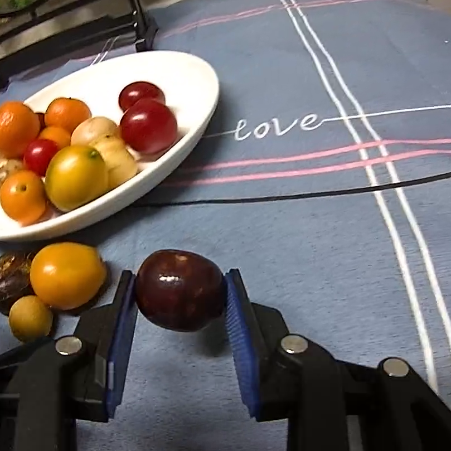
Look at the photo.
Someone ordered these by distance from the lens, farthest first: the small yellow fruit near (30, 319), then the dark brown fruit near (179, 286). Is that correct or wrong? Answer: correct
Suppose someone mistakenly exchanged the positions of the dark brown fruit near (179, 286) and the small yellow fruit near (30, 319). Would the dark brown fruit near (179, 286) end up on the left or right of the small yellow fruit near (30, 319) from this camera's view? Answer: left
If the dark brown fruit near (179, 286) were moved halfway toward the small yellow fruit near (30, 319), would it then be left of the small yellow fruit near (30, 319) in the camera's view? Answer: no
